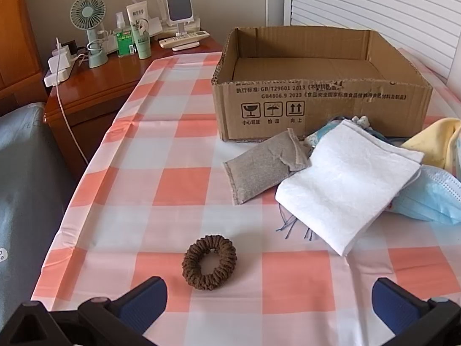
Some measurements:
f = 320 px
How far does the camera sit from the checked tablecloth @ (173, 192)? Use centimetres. 32 centimetres
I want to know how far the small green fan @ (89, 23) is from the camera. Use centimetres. 64 centimetres
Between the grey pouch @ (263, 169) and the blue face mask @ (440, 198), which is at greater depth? The grey pouch
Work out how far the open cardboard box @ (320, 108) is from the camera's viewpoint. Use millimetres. 338 millimetres
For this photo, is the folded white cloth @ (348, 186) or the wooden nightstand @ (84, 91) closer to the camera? The folded white cloth
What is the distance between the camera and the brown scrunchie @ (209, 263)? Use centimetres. 26 centimetres
